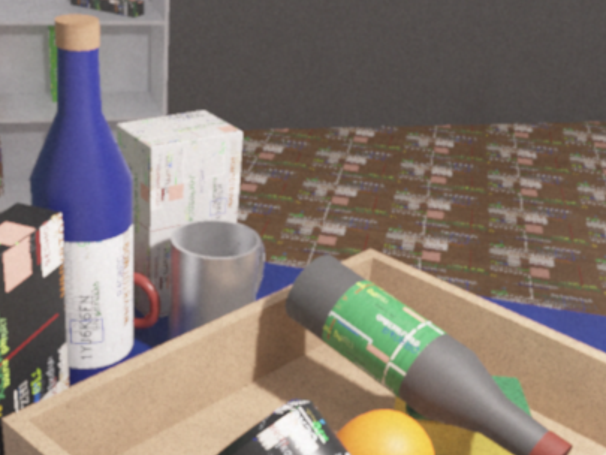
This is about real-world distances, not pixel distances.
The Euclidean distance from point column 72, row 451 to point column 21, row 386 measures 5.9cm.
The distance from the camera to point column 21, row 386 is 61.0cm.
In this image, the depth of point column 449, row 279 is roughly 265.6cm.
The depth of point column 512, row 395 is 71.4cm.
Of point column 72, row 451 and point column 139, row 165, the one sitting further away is point column 139, row 165.
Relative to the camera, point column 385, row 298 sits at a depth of 68.8cm.
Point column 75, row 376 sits 69.7cm from the camera.
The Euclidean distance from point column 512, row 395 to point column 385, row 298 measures 13.1cm.
